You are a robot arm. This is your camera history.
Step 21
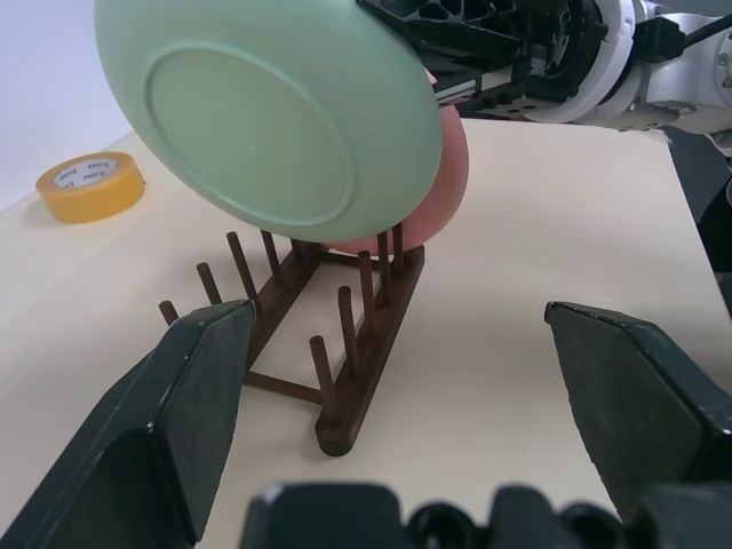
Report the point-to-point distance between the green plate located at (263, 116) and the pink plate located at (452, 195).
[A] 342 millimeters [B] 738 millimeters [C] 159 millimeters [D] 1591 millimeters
C

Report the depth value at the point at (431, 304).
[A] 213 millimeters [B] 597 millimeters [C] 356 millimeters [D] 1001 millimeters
C

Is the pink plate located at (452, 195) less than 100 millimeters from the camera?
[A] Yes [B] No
B

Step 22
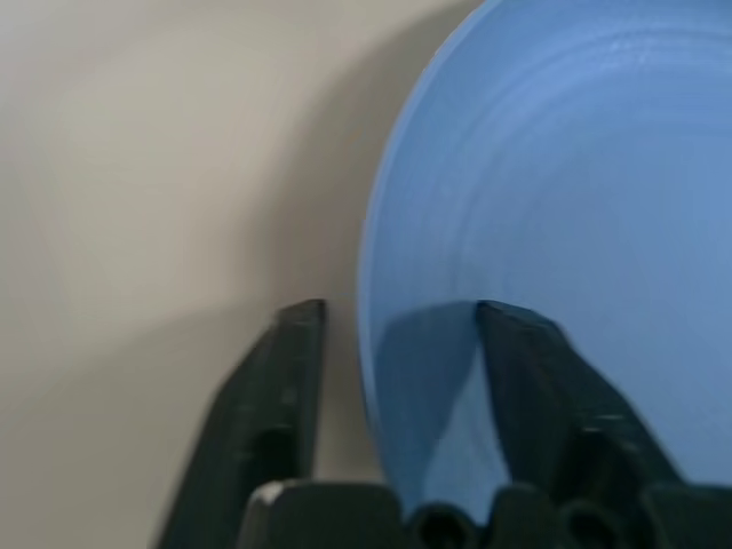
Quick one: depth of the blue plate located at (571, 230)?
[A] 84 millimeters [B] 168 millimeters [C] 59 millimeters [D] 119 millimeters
D

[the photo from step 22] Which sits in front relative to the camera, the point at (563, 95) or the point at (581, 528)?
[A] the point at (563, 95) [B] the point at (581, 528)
B

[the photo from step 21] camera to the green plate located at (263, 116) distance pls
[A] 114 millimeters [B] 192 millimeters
B

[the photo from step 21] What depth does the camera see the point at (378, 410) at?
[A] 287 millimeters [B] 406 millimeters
A

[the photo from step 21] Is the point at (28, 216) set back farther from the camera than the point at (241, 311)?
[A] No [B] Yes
B

